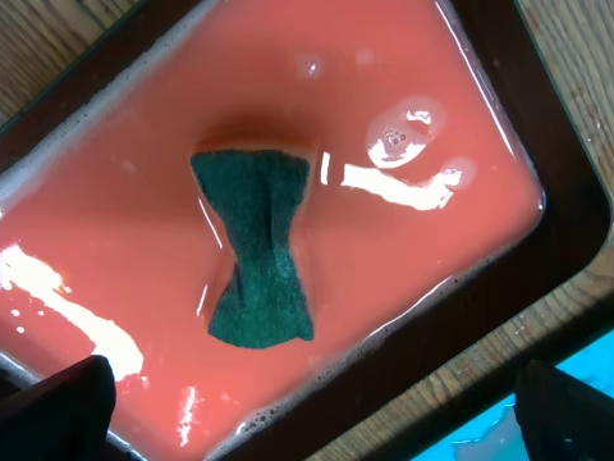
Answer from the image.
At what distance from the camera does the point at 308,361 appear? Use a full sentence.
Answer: The camera is separated from the point at 308,361 by 223 millimetres.
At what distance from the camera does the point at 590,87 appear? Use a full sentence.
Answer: The camera is separated from the point at 590,87 by 196 millimetres.
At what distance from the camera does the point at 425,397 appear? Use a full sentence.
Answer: The camera is separated from the point at 425,397 by 250 millimetres.
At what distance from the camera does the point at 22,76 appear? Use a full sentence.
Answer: The camera is separated from the point at 22,76 by 168 millimetres.
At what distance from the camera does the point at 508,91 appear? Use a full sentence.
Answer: The camera is separated from the point at 508,91 by 174 millimetres.
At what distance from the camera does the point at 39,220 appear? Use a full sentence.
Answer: The camera is separated from the point at 39,220 by 182 millimetres.
